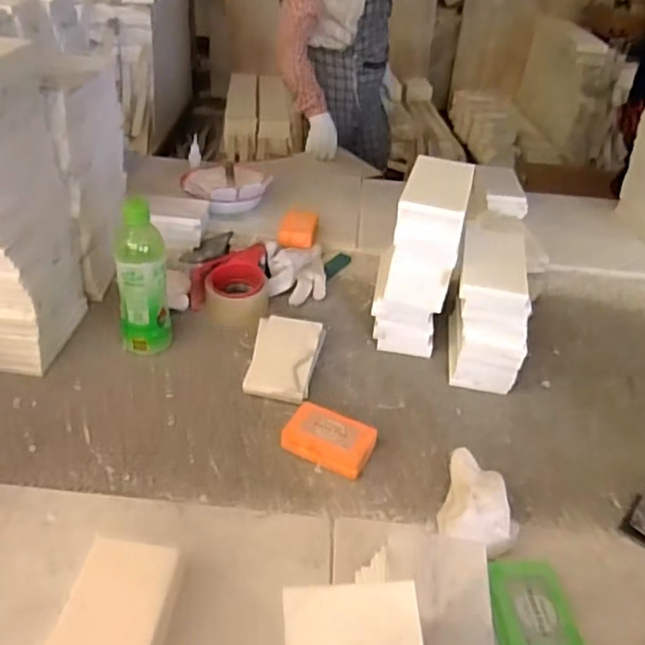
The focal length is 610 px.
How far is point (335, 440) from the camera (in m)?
0.669
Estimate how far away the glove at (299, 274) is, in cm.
96.6
